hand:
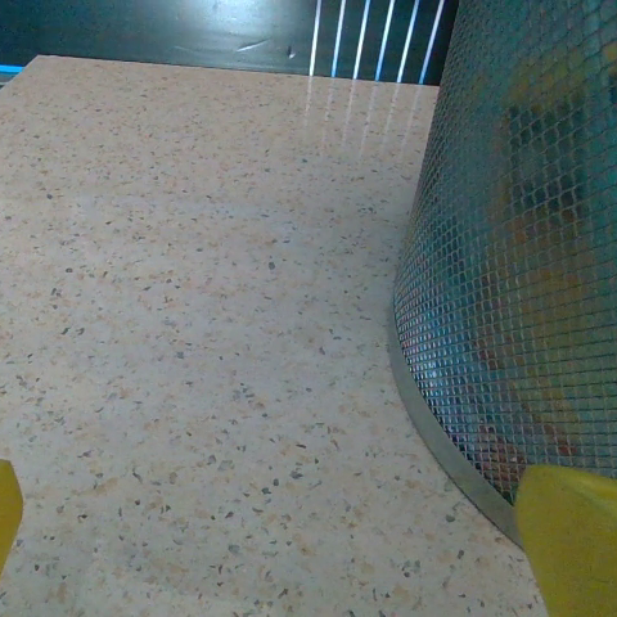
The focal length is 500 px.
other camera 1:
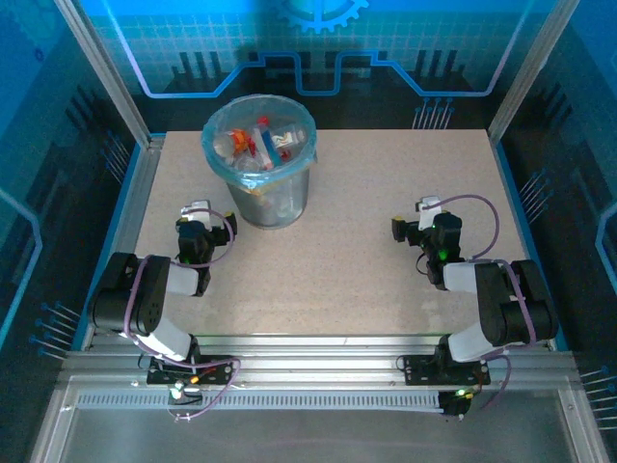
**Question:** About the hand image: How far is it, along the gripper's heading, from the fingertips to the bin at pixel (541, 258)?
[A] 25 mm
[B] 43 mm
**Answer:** B

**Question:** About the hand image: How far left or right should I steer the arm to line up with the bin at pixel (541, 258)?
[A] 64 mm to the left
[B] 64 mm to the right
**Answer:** B

